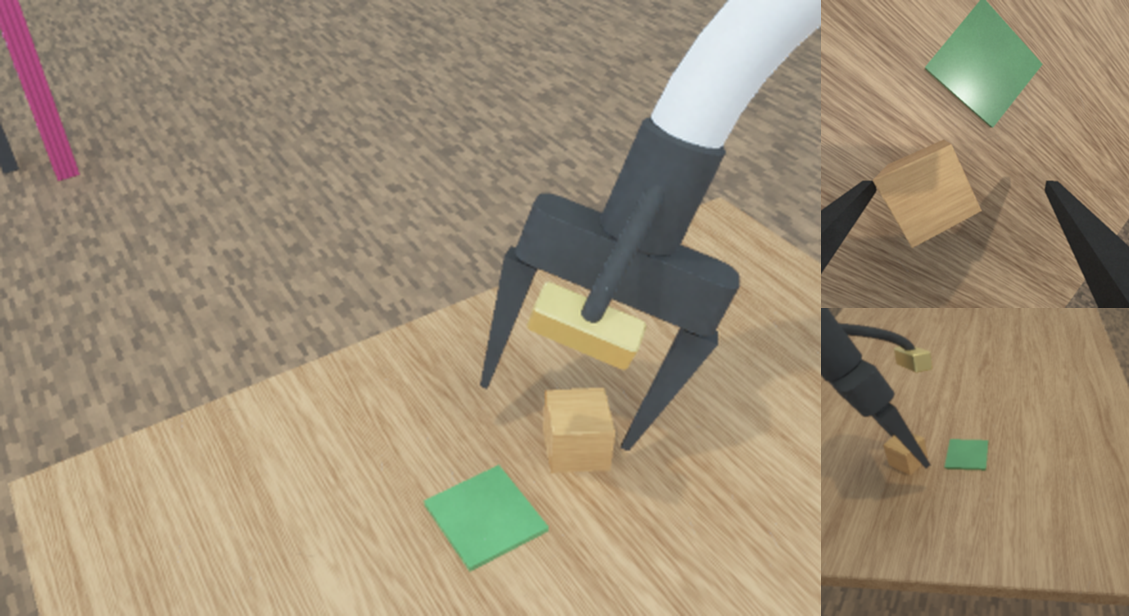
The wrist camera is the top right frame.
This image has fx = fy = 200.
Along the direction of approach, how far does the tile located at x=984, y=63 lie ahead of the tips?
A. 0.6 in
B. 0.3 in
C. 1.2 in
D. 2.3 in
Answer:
D. 2.3 in
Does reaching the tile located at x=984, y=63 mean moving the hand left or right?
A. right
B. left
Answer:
A. right
